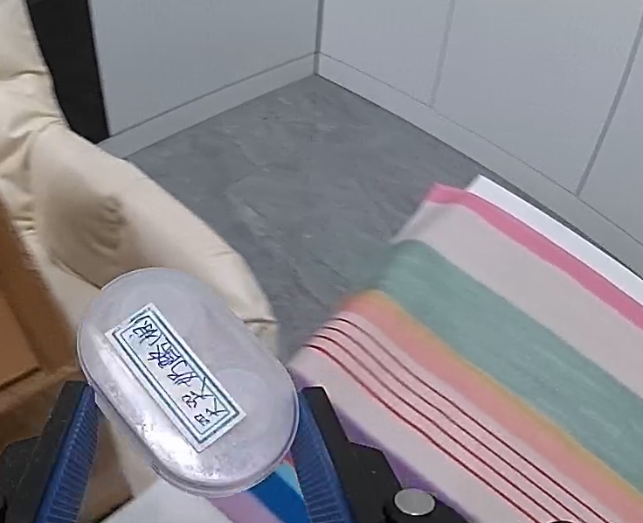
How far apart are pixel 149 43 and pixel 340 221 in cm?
59.9

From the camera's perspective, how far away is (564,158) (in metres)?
1.230

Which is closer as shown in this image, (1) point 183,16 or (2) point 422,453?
(2) point 422,453

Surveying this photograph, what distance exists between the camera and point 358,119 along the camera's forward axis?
4.906 feet

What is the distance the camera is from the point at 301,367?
0.396 m

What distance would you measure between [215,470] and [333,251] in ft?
3.401

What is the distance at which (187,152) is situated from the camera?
131.2 cm

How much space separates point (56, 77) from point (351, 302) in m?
0.891

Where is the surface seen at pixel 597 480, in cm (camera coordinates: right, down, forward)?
(22.9, 16.6, 36.3)

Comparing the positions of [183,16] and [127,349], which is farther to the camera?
[183,16]

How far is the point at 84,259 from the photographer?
45.6 centimetres

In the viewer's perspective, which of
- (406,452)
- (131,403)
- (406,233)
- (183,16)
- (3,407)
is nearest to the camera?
(131,403)

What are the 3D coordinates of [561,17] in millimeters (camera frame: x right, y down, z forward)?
(574, -529, 1047)

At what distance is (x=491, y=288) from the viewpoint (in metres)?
0.483

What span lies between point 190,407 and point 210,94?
138.0cm

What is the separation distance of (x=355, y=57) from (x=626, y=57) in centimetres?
81.4

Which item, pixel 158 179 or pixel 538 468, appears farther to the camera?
pixel 158 179

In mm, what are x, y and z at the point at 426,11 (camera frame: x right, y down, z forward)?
(302, -633, 1282)

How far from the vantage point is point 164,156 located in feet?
4.236

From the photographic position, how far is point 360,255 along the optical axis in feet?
3.738

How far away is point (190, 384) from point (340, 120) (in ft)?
4.715

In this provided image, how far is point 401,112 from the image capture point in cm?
151.9

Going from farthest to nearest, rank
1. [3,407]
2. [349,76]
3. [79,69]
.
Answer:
[349,76] → [79,69] → [3,407]
